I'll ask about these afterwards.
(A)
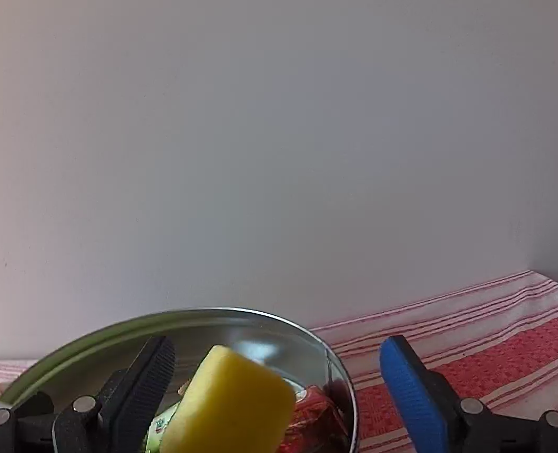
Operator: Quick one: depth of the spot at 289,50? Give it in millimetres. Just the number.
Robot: 343
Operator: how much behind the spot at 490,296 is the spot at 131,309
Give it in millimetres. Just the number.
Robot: 58
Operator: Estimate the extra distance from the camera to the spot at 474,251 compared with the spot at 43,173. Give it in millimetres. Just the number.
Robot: 60
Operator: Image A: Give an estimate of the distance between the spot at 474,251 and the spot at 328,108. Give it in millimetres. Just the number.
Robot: 293
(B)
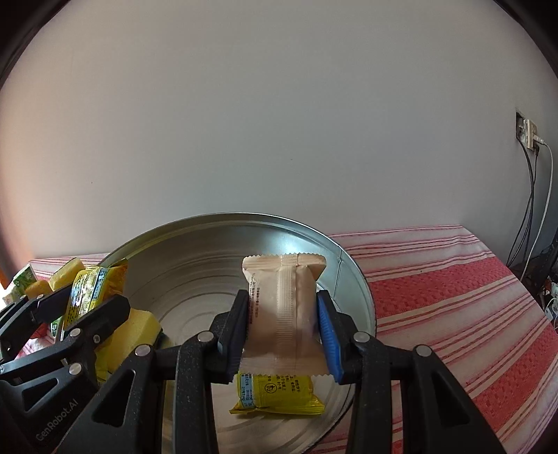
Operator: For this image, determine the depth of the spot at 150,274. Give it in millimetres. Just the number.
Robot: 237
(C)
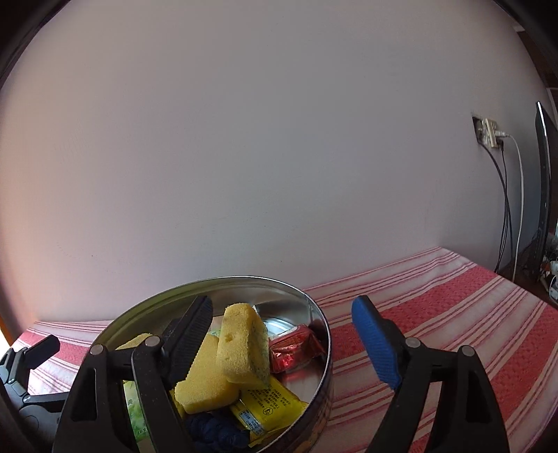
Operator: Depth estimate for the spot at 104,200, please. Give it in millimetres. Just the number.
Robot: 343
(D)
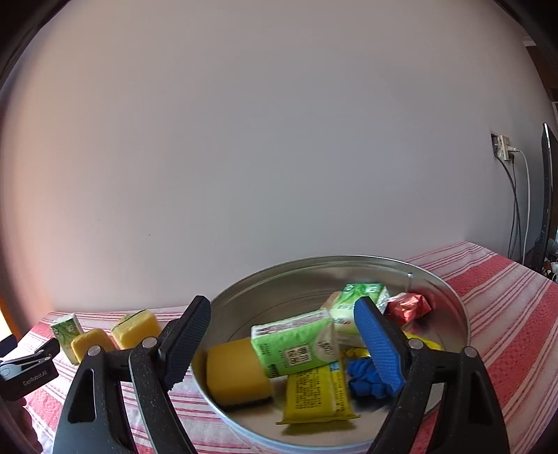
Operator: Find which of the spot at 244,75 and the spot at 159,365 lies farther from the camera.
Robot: spot at 244,75
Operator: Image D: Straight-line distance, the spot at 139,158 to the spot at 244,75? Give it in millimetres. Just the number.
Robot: 253
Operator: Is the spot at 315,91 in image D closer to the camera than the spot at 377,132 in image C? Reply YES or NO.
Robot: YES
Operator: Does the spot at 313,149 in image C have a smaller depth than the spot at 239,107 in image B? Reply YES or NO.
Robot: NO
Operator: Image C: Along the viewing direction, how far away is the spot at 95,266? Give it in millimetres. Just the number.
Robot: 371
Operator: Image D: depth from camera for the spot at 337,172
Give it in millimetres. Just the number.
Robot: 379
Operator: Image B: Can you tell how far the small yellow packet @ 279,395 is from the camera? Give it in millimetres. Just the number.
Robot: 113
